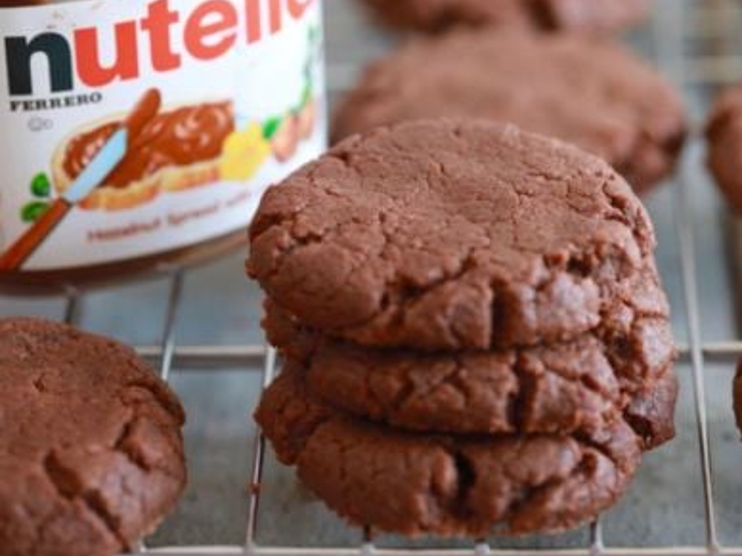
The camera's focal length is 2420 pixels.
The longest visible dimension of the chocolate cookie at x=456, y=239 is 6.4 centimetres.
